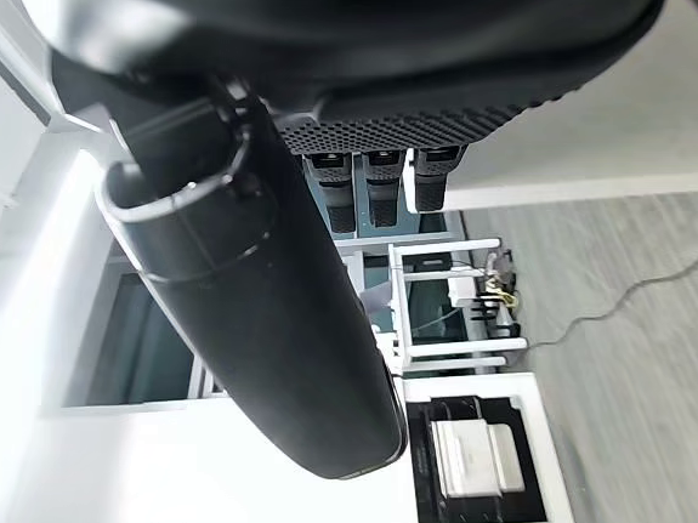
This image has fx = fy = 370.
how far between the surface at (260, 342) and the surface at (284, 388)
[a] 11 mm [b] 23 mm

[a]

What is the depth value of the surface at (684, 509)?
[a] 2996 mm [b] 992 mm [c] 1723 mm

[b]

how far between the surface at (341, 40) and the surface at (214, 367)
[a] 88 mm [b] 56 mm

[b]

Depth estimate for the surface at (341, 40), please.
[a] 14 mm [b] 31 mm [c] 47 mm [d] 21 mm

[c]

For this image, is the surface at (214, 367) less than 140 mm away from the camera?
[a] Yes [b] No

[a]

